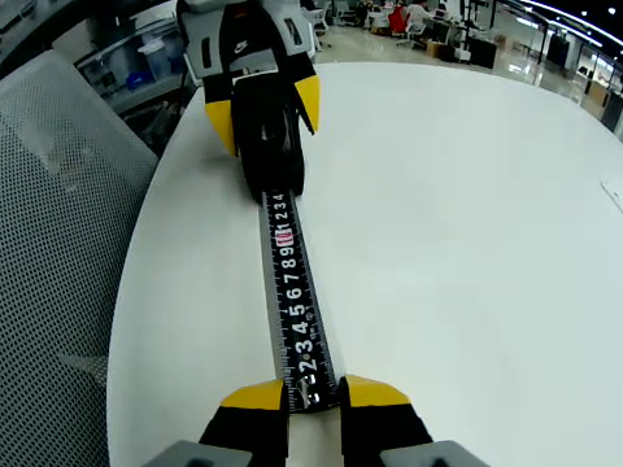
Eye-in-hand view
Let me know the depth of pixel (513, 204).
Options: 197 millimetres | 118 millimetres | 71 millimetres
197 millimetres
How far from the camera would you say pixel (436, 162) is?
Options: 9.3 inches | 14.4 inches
9.3 inches
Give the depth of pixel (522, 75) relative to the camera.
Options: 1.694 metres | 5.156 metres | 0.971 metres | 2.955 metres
2.955 metres
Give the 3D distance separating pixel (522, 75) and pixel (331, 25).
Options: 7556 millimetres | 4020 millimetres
4020 millimetres
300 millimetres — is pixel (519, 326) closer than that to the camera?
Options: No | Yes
Yes
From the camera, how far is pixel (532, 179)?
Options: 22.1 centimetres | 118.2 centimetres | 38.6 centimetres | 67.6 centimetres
22.1 centimetres
